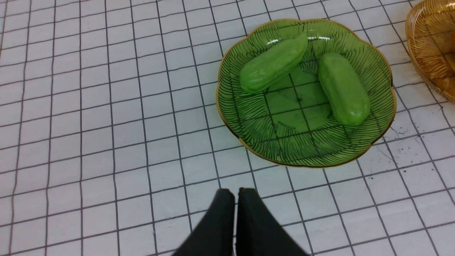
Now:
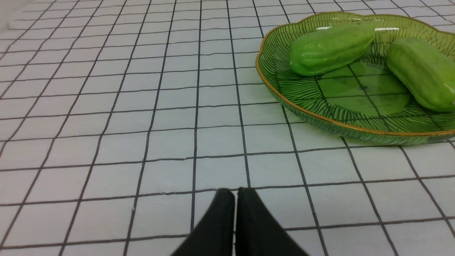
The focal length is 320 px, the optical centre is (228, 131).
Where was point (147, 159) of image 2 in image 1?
[152, 191]
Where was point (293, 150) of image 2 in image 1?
[250, 170]
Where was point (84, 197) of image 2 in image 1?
[119, 227]
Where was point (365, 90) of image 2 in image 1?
[300, 102]
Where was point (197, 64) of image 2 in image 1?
[168, 84]
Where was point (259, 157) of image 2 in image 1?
[228, 179]
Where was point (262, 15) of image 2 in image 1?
[215, 5]
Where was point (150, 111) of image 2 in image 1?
[143, 144]
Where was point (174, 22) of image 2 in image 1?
[135, 24]
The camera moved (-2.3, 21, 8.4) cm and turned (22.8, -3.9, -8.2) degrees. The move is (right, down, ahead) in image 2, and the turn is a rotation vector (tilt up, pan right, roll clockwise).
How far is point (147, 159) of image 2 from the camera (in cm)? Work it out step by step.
Same point in image 1: (152, 191)
Lens distortion: small
Without the rotation = (152, 191) rotated by (-22.8, 3.9, 8.2) degrees = (145, 326)
Parallax in y = 326 - 159 = 167 px
Pixels from centre = 326 - 131 = 195 px
Depth = (focal length · move down - pixels from centre · move ahead) / parallax = (320 · 21 - 195 · 8.4) / 167 = (6720 - 1638) / 167 = 5082 / 167 = 30.4 cm
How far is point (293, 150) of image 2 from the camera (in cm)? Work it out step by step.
Same point in image 1: (250, 170)
Lens distortion: small
Without the rotation = (250, 170) rotated by (-22.8, 3.9, 8.2) degrees = (260, 319)
Parallax in y = 319 - 150 = 169 px
Pixels from centre = 319 - 131 = 188 px
Depth = (focal length · move down - pixels from centre · move ahead) / parallax = (320 · 21 - 188 · 8.4) / 169 = (6720 - 1579.2) / 169 = 5140.8 / 169 = 30.4 cm
